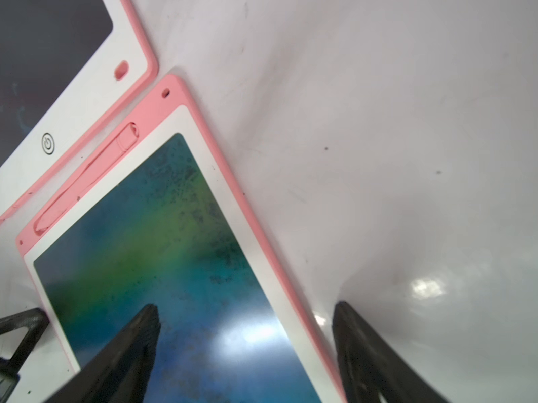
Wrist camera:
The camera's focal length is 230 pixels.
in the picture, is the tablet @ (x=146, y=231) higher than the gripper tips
Yes.

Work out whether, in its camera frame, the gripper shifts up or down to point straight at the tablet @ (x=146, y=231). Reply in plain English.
In my own camera frame, to point at the tablet @ (x=146, y=231) I have to go up.

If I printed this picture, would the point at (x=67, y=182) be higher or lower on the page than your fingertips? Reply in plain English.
The point at (x=67, y=182) is higher in the picture.

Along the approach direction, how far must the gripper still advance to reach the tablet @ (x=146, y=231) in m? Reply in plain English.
Measured along the approach axis, the fingertips are short of the tablet @ (x=146, y=231) by 0.040 m.

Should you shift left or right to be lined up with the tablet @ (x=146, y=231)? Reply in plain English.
Relative to the gripper, the tablet @ (x=146, y=231) is on the left.

